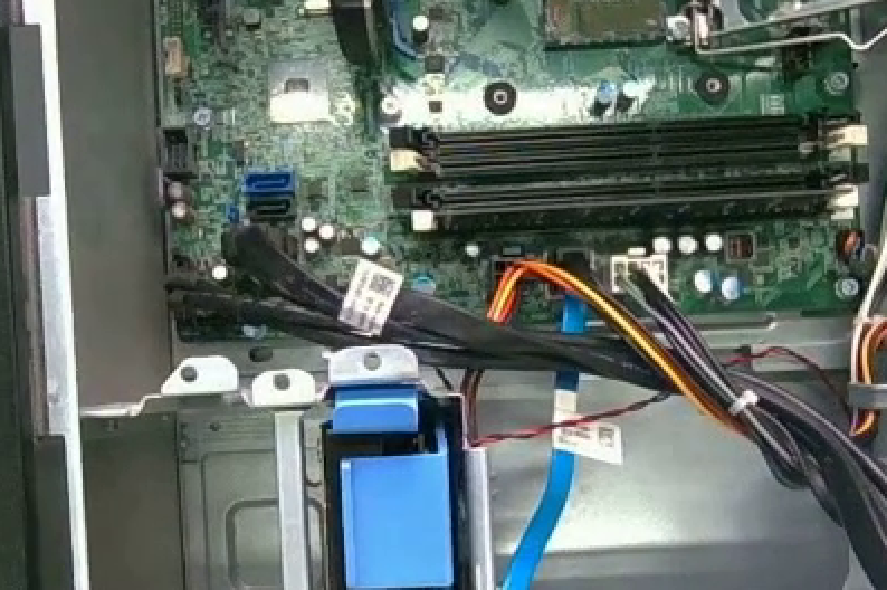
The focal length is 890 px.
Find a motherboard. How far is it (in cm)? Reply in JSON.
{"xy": [436, 70], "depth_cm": 31.5}
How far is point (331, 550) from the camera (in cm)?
17.8
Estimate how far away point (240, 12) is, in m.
0.32
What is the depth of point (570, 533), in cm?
33.4
